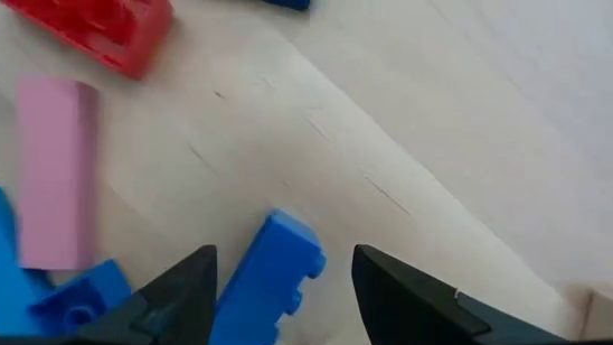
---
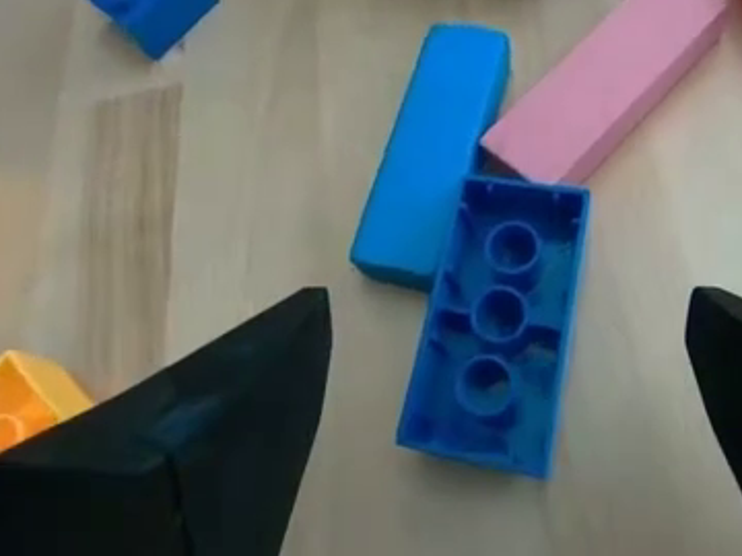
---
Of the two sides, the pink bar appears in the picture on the right.
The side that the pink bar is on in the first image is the left.
